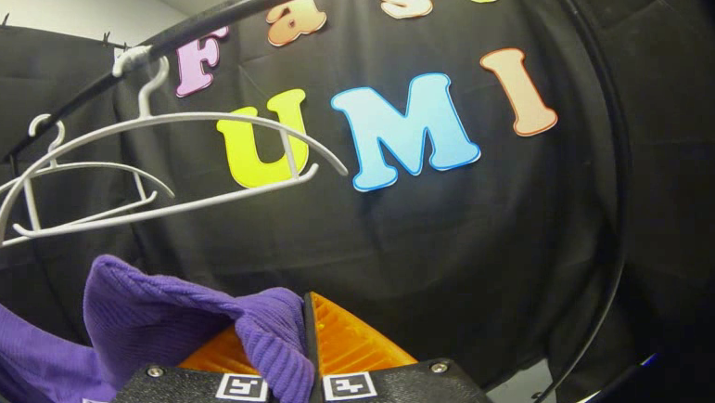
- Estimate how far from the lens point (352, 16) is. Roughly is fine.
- About 79 cm from the camera.
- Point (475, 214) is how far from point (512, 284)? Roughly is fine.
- About 26 cm.
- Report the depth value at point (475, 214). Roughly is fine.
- Its depth is about 69 cm.
